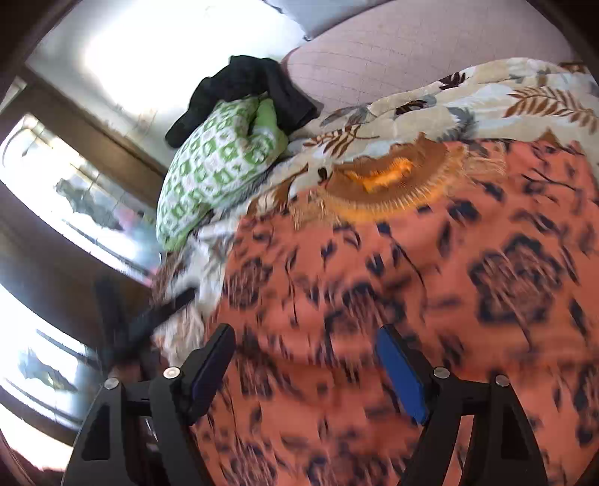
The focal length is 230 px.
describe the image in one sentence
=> A wrist or hand-held camera with a dark two-fingered gripper looks at an orange garment with a dark floral print lying on leaf-patterned bedding, with a green and white patterned pillow or cloth bundle and a black cloth behind it.
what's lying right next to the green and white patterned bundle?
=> A black cloth
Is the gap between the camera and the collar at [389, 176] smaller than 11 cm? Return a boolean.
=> false
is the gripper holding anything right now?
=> No, it doesn't look like it's gripping anything
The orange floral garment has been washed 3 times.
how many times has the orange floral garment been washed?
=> 3 times
